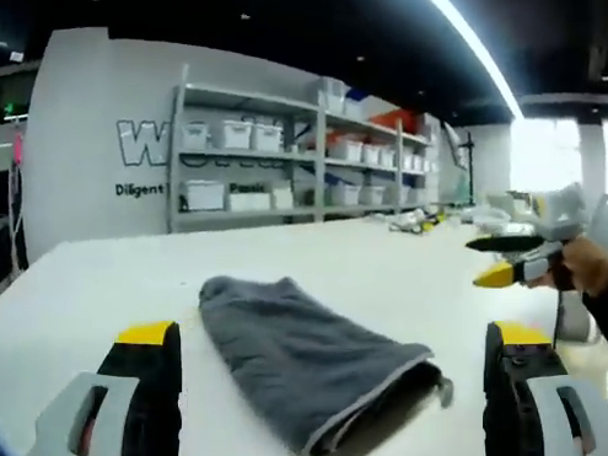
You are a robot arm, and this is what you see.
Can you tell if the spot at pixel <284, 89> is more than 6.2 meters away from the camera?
no
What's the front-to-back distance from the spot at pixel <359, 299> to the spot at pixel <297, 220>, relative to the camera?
~2.95 meters
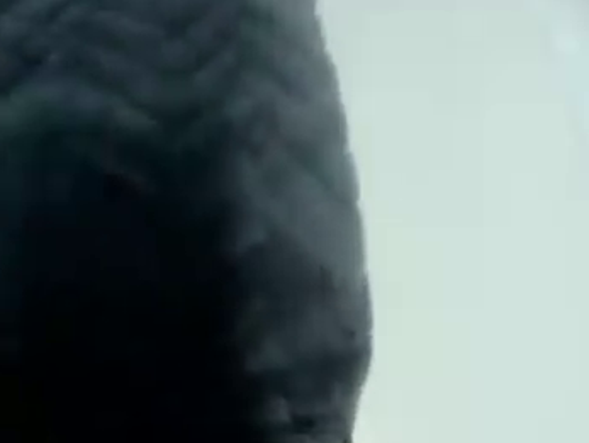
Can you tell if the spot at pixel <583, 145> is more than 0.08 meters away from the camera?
yes
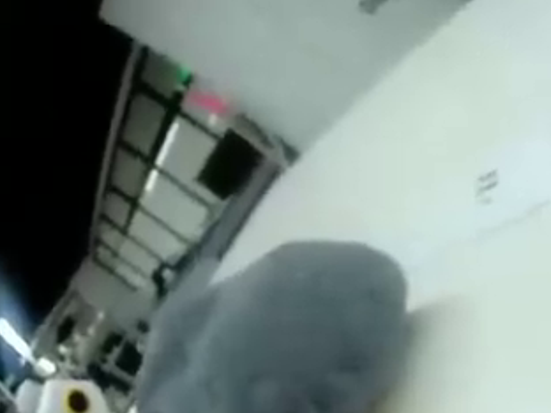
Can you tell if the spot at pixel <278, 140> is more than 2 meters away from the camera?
yes
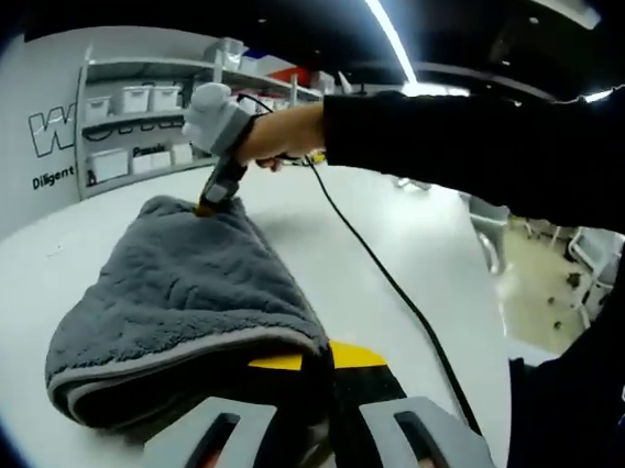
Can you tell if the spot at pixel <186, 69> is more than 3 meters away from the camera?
no
